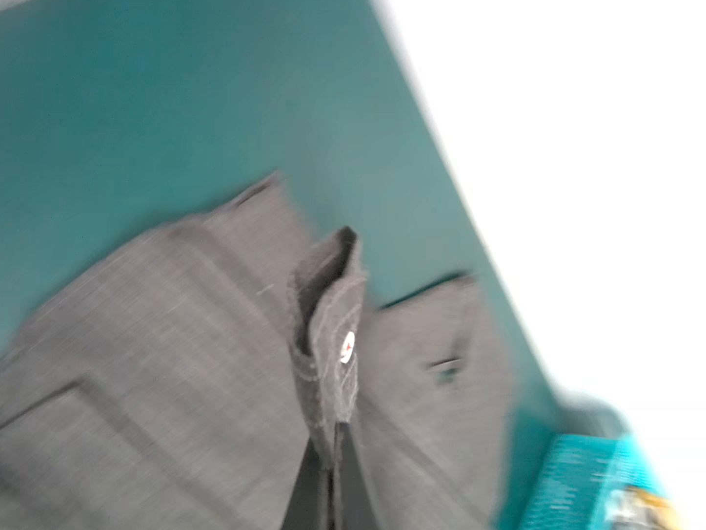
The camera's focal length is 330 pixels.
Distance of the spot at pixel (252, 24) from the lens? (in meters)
Maybe 0.321 m.
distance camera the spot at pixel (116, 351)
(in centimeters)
Looks like 25.1 cm.
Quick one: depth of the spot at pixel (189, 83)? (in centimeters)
It's about 28.6 cm away.
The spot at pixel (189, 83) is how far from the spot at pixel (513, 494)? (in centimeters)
Roughly 72.0 cm.
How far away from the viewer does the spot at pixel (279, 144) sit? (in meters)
I'd estimate 0.336 m.
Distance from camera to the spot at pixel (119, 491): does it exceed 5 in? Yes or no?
yes
